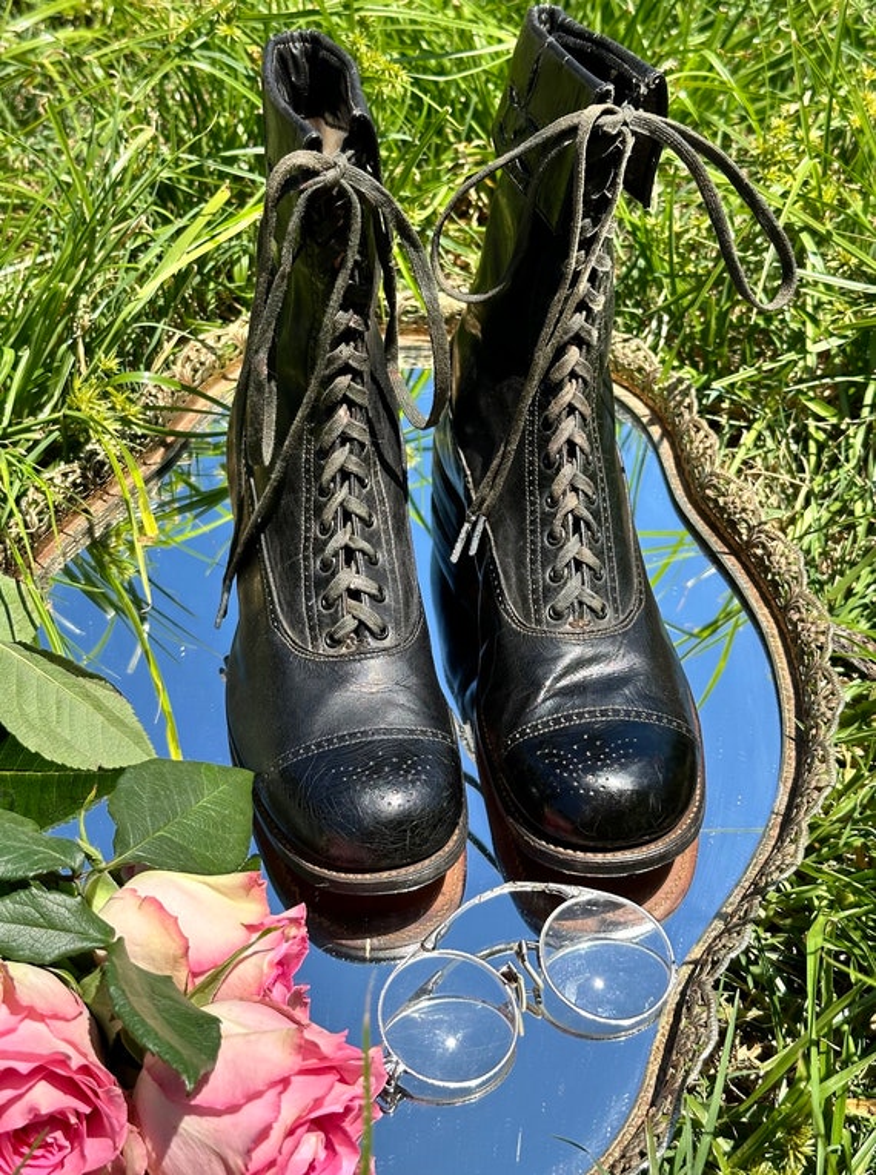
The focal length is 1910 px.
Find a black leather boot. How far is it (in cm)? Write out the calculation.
Position in the image: (561, 473)
Endpoints: (561, 13), (574, 873)
Span in pixels = sqrt((574 - 561)^2 + (873 - 13)^2) = 860 px
Physical span ≈ 33.1 cm
Depth = focal length * physical span / span in pixels = 1910 * 33.1 / 860 = 73.5 cm
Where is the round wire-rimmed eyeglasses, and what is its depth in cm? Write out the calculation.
Position in the image: (494, 996)
Endpoints: (386, 1048), (663, 931)
Span in pixels = sqrt((663 - 386)^2 + (1048 - 931)^2) = 301 px
Physical span ≈ 10.8 cm
Depth = focal length * physical span / span in pixels = 1910 * 10.8 / 301 = 68.5 cm
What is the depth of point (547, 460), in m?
0.748
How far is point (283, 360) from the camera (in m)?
0.738
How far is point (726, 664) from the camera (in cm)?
80.4
